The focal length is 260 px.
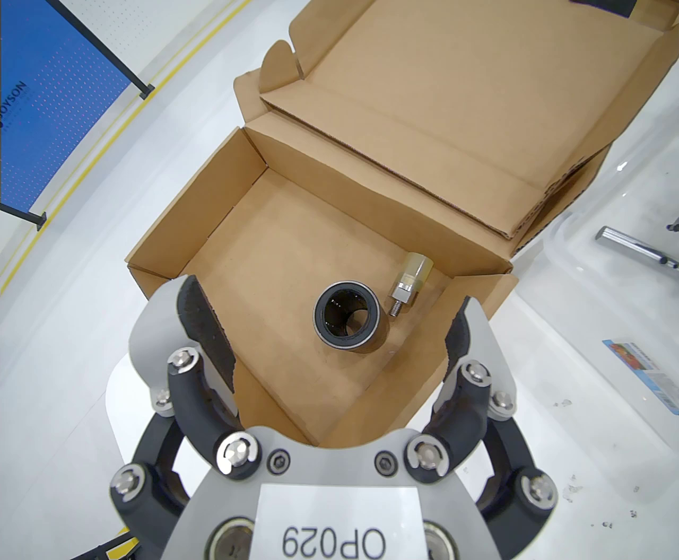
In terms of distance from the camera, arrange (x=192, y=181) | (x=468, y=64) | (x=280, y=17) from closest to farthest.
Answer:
(x=468, y=64) < (x=192, y=181) < (x=280, y=17)

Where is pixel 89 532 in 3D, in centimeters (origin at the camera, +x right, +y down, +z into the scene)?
(-115.0, 119.9, 104.8)

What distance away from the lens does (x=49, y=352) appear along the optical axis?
1.406 metres

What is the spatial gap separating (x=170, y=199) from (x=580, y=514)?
1772 mm

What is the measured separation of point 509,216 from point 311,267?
0.181 meters

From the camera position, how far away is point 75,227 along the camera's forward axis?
1.628m

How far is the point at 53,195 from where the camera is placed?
179.0 cm

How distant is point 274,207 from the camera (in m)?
0.316

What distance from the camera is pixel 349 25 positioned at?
11.68 inches

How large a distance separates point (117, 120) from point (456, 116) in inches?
101.94

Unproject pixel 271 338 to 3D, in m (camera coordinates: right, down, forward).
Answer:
(-0.059, 0.058, 0.271)

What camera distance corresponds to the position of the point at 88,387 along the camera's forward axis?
1248mm

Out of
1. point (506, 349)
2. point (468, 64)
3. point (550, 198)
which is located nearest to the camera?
point (550, 198)

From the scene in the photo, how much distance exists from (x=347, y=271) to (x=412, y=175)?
0.357ft

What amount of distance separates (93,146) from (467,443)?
9.050ft

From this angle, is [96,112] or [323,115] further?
[96,112]

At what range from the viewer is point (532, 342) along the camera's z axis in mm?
201

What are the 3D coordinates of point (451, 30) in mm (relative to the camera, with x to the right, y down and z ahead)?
(132, -268, 248)

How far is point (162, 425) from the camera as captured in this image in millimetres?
77

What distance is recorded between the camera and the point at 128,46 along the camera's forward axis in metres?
1.597

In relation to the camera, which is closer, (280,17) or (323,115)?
(323,115)

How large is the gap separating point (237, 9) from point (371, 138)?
2.572 m
